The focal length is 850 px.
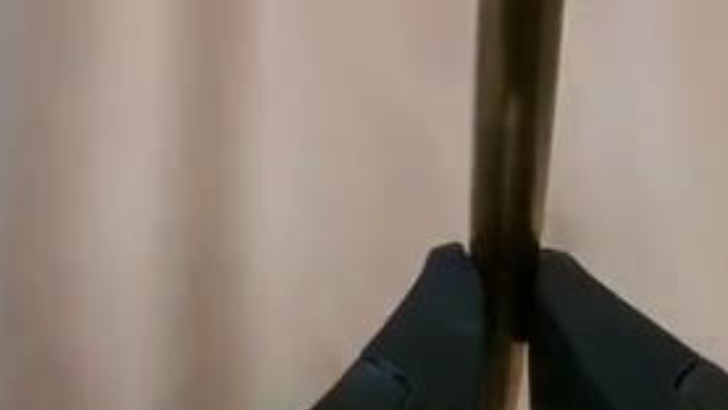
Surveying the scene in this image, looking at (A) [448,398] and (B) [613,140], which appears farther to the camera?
(B) [613,140]

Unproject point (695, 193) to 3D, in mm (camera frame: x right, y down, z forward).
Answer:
(93, -3, 232)

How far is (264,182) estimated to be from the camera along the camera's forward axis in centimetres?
26.0

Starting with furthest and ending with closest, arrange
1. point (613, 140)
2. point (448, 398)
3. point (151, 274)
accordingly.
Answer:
point (151, 274) → point (613, 140) → point (448, 398)

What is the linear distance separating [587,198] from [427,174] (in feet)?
0.153

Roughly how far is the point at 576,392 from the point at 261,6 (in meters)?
0.220

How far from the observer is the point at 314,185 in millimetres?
256

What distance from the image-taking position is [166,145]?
0.883 feet

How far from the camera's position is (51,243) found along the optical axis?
0.269 metres

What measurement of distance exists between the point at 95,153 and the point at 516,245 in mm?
205

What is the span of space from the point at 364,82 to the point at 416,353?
7.52 inches

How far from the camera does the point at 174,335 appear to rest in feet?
0.835

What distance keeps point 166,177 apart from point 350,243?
0.203ft

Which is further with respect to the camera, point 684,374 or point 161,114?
point 161,114

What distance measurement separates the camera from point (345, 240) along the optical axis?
250 mm

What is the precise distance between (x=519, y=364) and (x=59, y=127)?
0.717 feet

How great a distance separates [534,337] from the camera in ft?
0.294

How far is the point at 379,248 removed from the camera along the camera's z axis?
0.812 feet

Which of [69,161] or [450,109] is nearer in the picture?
[450,109]

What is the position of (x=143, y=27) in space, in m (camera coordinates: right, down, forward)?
(-0.072, -0.058, 0.281)

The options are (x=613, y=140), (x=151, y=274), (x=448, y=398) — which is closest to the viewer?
(x=448, y=398)

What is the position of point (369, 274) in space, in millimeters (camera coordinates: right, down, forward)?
(2, 20, 246)

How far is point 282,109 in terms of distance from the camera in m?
0.264
